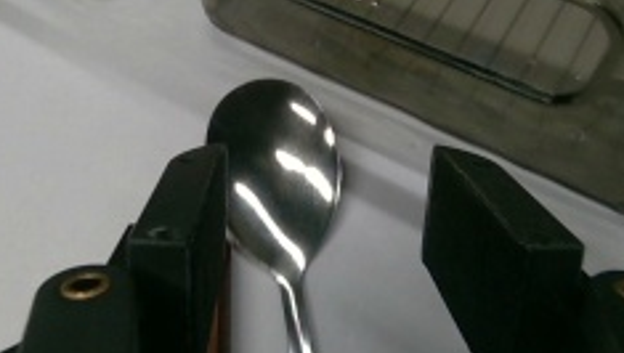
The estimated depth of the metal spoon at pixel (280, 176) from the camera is 15.7 cm.
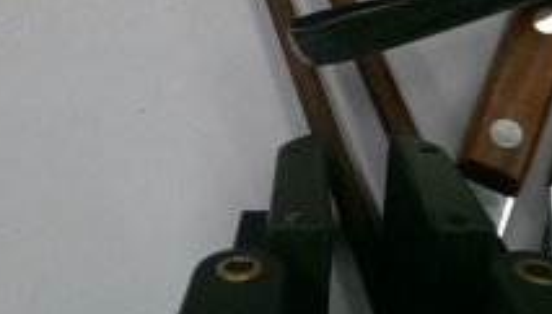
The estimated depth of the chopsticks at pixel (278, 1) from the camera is 12.7 cm.
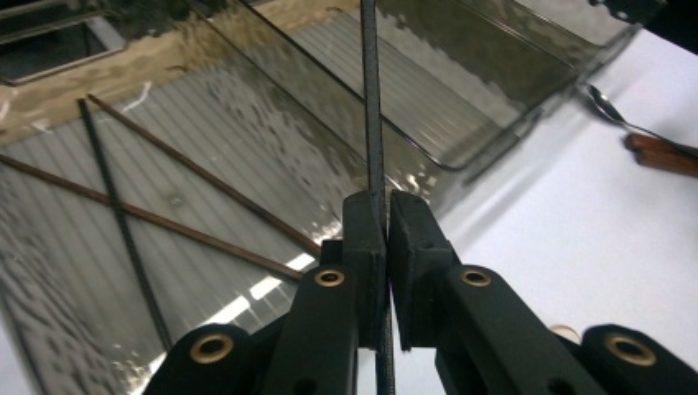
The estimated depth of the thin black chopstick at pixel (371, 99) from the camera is 11.7 cm.
